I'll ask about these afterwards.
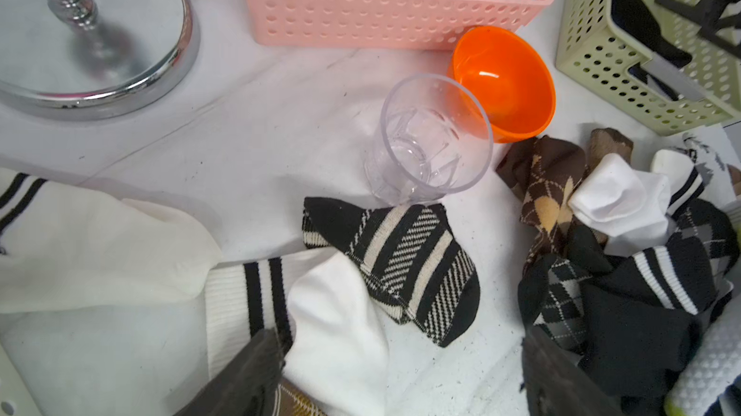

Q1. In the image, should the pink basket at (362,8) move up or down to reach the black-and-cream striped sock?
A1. Down.

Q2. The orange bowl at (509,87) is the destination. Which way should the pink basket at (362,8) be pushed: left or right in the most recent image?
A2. Right.

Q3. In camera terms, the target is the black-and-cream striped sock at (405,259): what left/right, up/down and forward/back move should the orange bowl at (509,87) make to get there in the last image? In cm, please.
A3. 11.5 centimetres left, then 14.3 centimetres down, then 9.4 centimetres back.

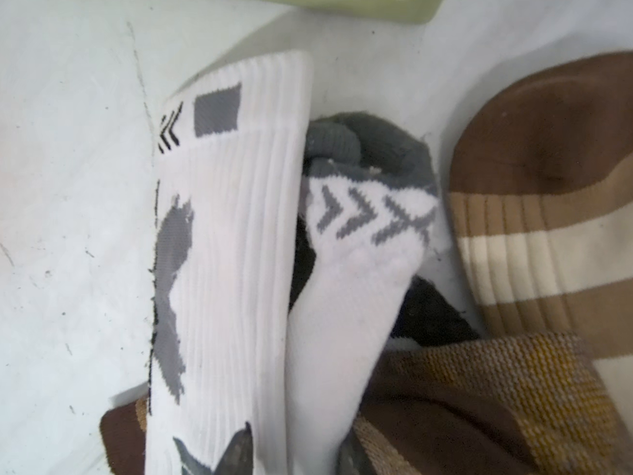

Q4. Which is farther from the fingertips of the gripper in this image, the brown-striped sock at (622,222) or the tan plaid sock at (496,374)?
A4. The brown-striped sock.

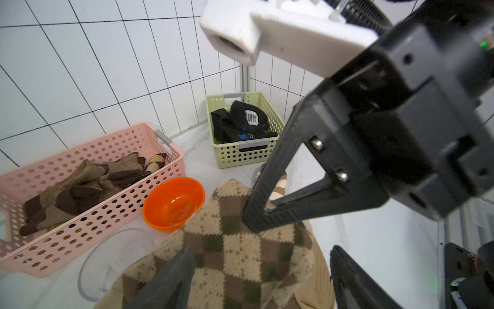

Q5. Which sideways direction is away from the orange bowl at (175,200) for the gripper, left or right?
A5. Right.

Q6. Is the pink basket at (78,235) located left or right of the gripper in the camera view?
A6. Left.

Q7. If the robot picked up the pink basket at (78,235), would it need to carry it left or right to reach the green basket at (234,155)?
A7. Right.

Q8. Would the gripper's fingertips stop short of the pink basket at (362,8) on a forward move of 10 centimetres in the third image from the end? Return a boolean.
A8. True

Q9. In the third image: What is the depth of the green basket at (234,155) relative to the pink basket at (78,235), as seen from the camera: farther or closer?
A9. Farther.

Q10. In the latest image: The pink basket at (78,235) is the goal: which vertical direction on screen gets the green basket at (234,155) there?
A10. Down.

